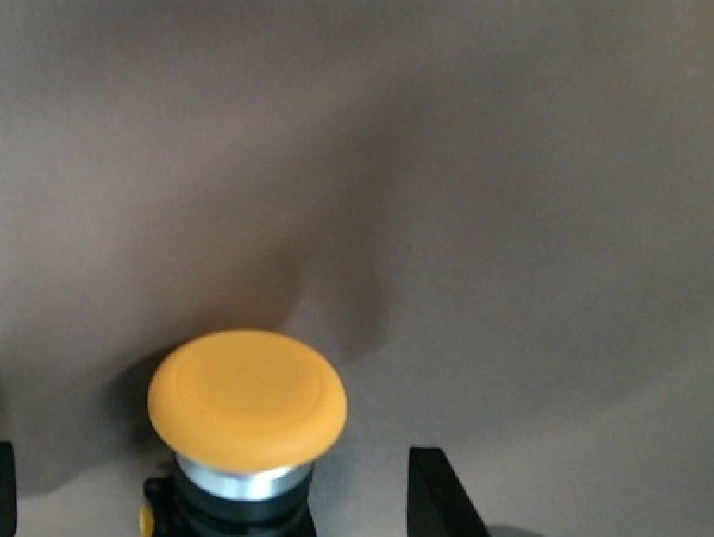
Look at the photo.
The span of the yellow button located at (242, 401) from edge to edge is 0.038 m.
Along the camera's viewing axis, the yellow button located at (242, 401) is 0.129 m out.
